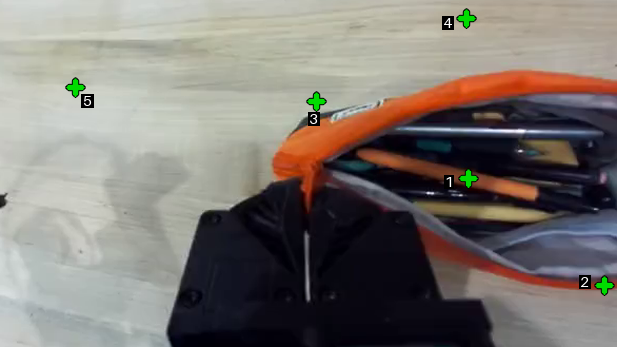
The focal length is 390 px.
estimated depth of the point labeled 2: 219 millimeters
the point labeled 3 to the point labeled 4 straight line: 130 millimeters
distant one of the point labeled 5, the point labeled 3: the point labeled 5
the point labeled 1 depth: 248 millimeters
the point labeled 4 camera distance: 287 millimeters
